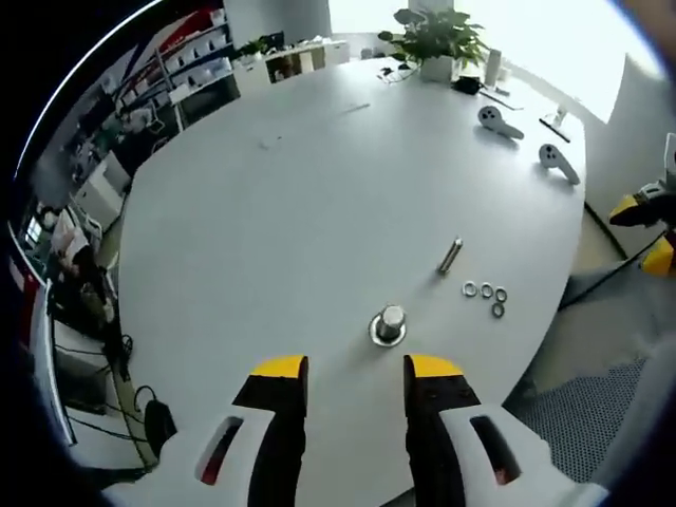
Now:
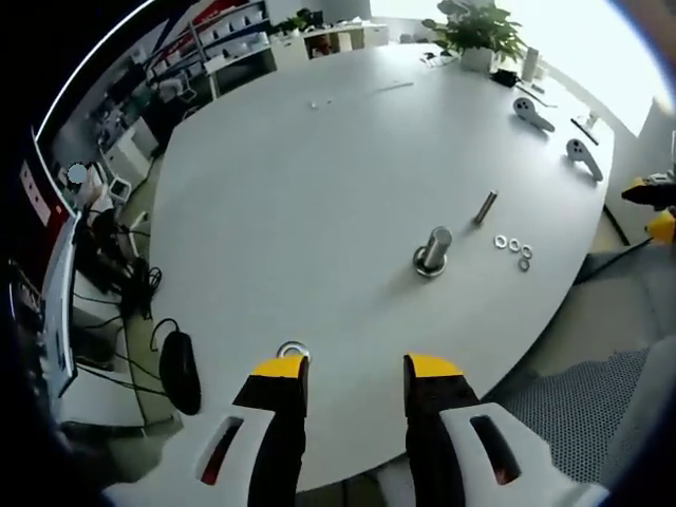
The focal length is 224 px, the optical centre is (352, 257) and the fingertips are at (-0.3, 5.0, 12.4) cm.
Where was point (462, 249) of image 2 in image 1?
[427, 304]
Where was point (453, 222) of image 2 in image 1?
[416, 273]
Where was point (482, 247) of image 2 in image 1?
[449, 298]
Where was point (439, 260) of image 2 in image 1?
[397, 332]
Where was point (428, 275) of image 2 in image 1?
[387, 344]
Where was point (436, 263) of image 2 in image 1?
[394, 334]
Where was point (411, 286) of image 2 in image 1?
[370, 356]
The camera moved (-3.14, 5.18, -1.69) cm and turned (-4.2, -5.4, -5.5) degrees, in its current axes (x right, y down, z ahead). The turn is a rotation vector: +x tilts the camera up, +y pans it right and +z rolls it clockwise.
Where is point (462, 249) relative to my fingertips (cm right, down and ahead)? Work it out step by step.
Same point in image 1: (427, 304)
Lens distortion: too large to triangulate
Depth ≈ 23.8 cm
Right of the camera ≈ 12.7 cm
Down from the camera ≈ -0.9 cm
From the fingertips = (right, down, depth) - fingertips = (12.7, -0.9, 23.8) - (-0.3, 5.0, 12.4) = (13.0, -5.9, 11.4) cm
Between the fingers? no
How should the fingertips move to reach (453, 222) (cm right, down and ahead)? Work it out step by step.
Same point in image 1: (416, 273)
Lens distortion: too large to triangulate
Depth ≈ 25.5 cm
Right of the camera ≈ 12.5 cm
Down from the camera ≈ -4.4 cm
From the fingertips = (right, down, depth) - fingertips = (12.5, -4.4, 25.5) - (-0.3, 5.0, 12.4) = (12.8, -9.4, 13.1) cm
Between the fingers? no
